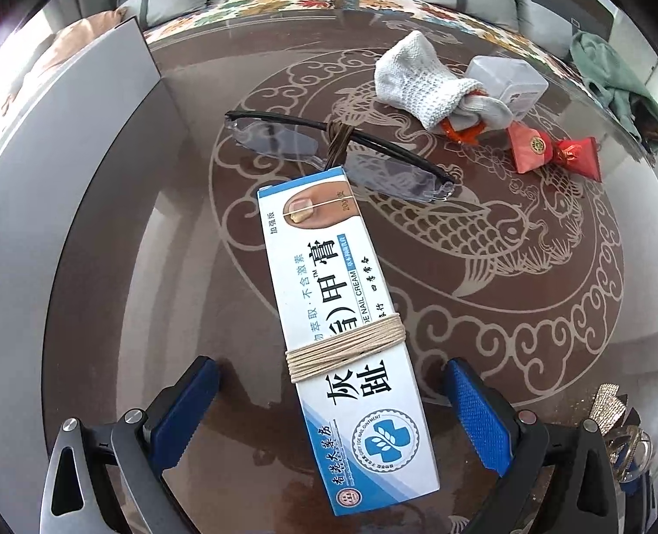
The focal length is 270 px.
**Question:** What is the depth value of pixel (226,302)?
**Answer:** 120 millimeters

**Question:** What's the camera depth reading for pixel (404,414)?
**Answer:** 72 millimeters

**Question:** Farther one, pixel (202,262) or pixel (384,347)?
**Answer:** pixel (202,262)

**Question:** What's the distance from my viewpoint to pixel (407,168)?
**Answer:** 146 millimeters

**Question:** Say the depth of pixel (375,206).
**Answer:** 137 millimeters

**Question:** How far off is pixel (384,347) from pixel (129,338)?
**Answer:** 132 millimeters

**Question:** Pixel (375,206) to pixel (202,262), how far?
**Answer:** 95 millimeters

